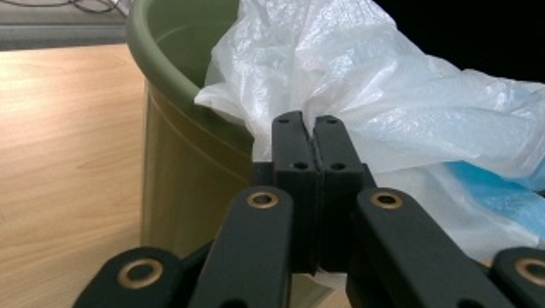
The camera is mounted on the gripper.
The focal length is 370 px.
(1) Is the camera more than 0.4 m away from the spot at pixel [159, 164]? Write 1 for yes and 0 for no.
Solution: 0
